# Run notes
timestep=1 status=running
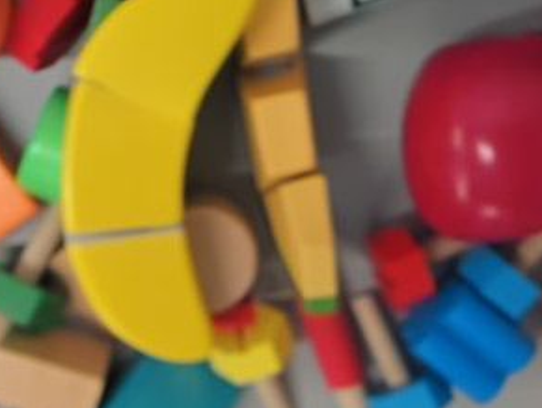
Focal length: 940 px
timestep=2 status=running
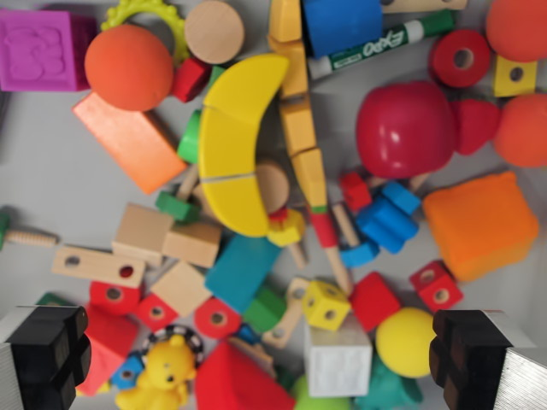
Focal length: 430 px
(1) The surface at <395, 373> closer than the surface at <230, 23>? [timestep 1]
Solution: Nope
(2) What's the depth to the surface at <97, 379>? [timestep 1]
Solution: Estimated at 14.5 inches.
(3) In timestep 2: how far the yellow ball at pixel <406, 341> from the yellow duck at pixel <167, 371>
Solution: Roughly 8.8 inches in a straight line.
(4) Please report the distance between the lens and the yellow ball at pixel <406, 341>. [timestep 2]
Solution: Looks like 15.3 inches.
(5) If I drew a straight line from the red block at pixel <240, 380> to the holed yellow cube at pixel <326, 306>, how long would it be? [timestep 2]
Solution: 4.1 inches
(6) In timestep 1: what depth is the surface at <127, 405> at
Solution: About 14.9 inches from the camera.
